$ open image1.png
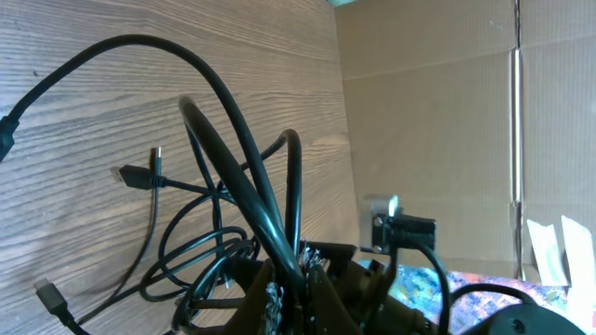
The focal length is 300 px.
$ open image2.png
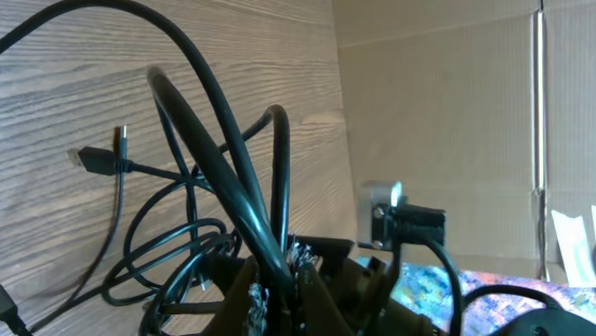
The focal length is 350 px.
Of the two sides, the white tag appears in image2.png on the right.
